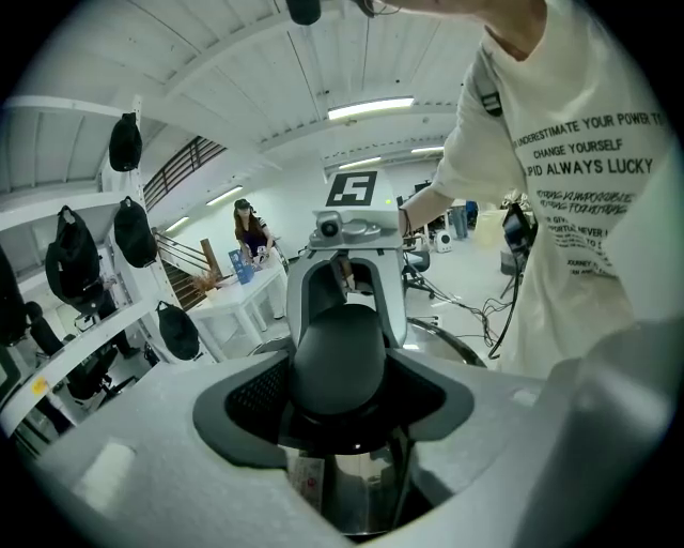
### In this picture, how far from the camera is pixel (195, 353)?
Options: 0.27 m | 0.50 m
0.50 m

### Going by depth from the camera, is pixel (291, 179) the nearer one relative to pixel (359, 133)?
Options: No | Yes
No

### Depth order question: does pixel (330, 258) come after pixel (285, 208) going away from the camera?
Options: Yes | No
No

